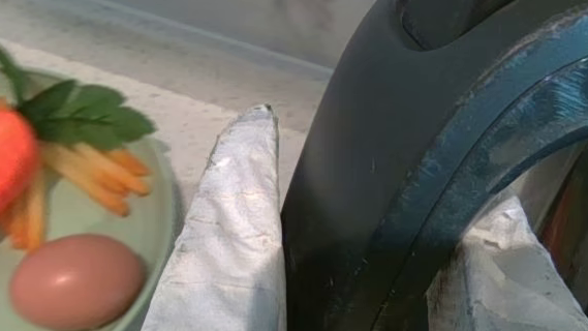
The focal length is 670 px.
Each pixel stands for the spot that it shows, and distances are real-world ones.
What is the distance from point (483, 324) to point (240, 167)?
0.049 metres

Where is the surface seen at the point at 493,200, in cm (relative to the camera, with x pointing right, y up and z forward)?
(2.9, -0.5, 9.7)

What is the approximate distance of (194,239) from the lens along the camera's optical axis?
0.330ft

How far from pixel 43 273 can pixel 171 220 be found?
0.266ft

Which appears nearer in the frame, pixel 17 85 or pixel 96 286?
pixel 96 286

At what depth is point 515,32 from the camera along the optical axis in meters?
0.088

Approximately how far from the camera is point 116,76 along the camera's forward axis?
433 millimetres

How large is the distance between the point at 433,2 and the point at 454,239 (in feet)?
0.116

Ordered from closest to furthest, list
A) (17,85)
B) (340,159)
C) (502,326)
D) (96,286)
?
(502,326) → (340,159) → (96,286) → (17,85)

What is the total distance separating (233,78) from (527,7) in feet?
1.097

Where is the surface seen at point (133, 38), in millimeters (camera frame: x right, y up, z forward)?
(-99, 78, 412)

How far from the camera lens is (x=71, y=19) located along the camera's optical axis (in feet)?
1.356

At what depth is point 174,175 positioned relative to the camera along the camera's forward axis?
39.2 centimetres

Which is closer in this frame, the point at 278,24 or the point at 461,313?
the point at 461,313

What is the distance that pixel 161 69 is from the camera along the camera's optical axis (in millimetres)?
424

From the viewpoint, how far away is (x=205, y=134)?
1.357 ft

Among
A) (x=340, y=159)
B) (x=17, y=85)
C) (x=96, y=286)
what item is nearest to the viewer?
(x=340, y=159)

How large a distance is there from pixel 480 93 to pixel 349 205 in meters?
0.027

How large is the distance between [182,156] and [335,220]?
30.6 centimetres

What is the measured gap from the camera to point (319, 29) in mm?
383

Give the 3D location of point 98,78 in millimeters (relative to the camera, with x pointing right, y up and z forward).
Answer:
(-126, 56, 432)

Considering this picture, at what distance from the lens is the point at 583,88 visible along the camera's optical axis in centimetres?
9.1
